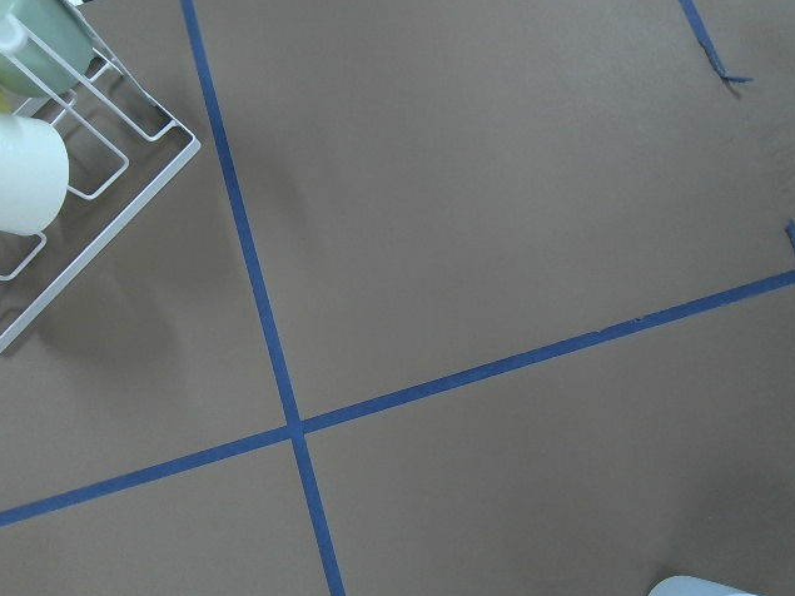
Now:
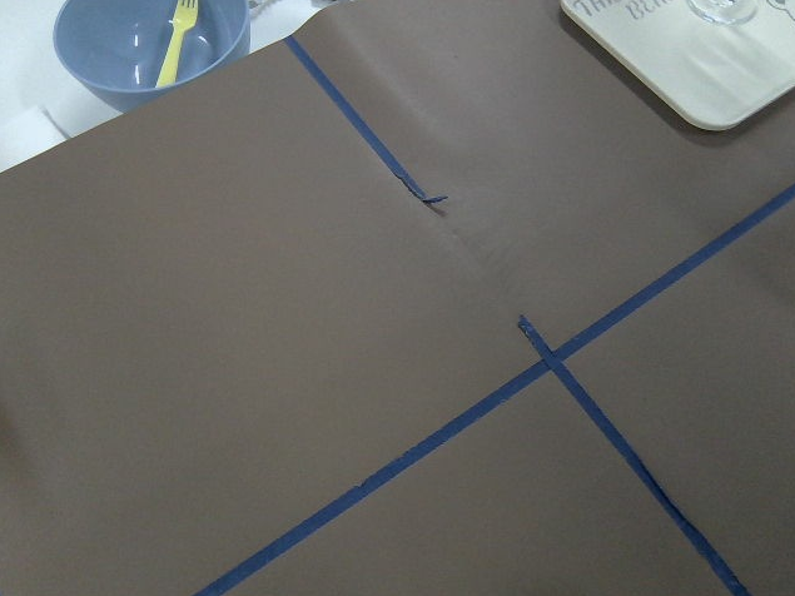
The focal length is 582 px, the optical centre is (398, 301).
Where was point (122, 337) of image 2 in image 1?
[402, 137]
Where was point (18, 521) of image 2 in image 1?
[294, 275]
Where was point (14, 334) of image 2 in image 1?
[304, 108]
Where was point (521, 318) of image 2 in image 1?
[790, 223]
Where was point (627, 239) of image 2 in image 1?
out of view
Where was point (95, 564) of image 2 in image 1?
[356, 328]
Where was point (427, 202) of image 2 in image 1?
[726, 79]
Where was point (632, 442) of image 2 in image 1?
out of view
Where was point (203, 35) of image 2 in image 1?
out of view
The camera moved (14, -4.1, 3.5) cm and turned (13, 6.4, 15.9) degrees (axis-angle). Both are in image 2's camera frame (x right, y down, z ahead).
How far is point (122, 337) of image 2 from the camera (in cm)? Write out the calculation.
Same point in image 1: (402, 137)
Lens distortion: small
Corrected for the turn = (402, 137) rotated by (-13, -6.4, -15.9) degrees = (312, 285)
Shift in x = 312 - 122 = 190 px
Pixels from centre = 312 - 398 = -86 px
Depth = (focal length * move right - pixels from centre * move ahead) / shift = (582 * 14 - (-86) * 3.5) / 190 = (8148 - (-301)) / 190 = 8449 / 190 = 44.5 cm
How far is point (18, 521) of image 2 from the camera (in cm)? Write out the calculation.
Same point in image 1: (294, 275)
Lens distortion: small
Corrected for the turn = (294, 275) rotated by (-13, -6.4, -15.9) degrees = (238, 448)
Shift in x = 238 - 18 = 220 px
Pixels from centre = 238 - 398 = -160 px
Depth = (focal length * move right - pixels from centre * move ahead) / shift = (582 * 14 - (-160) * 3.5) / 220 = (8148 - (-560)) / 220 = 8708 / 220 = 39.6 cm
